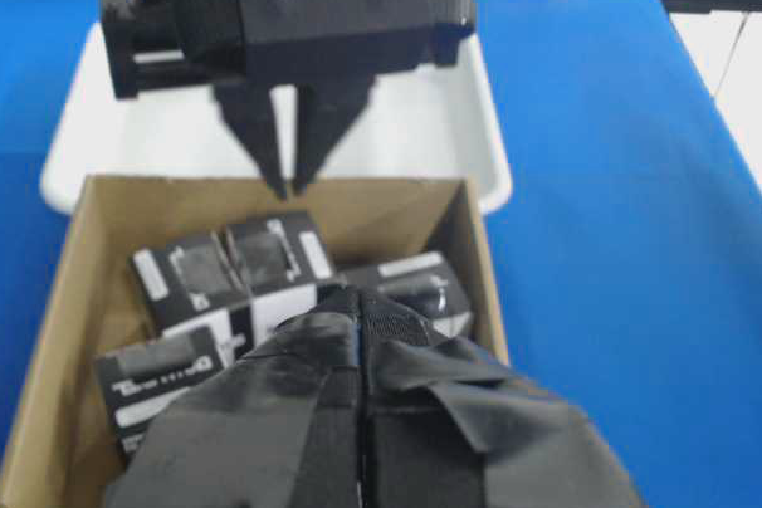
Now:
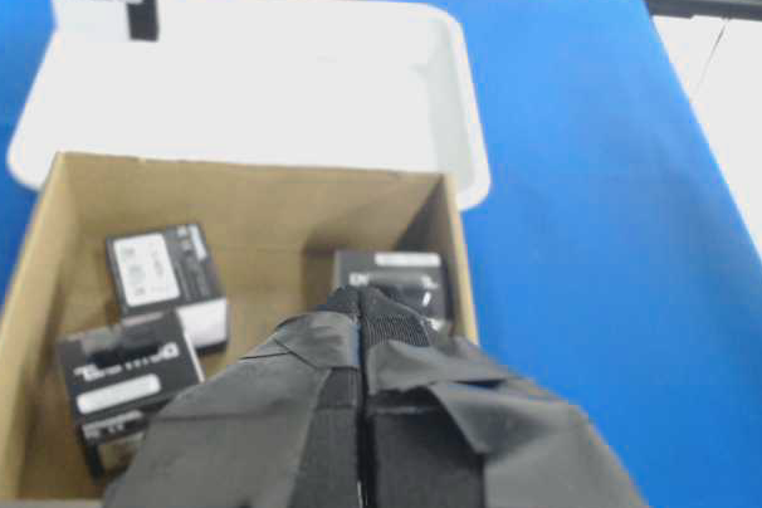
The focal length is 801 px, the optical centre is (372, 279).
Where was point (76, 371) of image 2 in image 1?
[113, 387]
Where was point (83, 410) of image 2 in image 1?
[122, 424]
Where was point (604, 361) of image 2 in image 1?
[634, 358]
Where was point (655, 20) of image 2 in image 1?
[674, 18]
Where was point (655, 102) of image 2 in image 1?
[676, 99]
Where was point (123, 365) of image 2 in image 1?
[159, 379]
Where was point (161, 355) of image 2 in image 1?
[195, 368]
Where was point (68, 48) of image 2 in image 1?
[95, 75]
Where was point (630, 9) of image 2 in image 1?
[647, 8]
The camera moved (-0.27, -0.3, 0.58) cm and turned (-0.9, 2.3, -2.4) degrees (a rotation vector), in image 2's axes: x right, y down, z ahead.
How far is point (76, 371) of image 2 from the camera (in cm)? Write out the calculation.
Match in image 1: (113, 387)
Lens distortion: small
Corrected for the turn = (113, 387) rotated by (0.9, -2.3, 2.4) degrees = (73, 364)
Shift in y = 364 - 371 = -7 px, too small to triangulate
Depth: about 33.9 cm
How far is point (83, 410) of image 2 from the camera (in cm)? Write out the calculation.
Match in image 1: (122, 424)
Lens distortion: small
Corrected for the turn = (122, 424) rotated by (0.9, -2.3, 2.4) degrees = (81, 402)
Shift in y = 402 - 410 = -8 px, too small to triangulate
Depth: about 32.7 cm
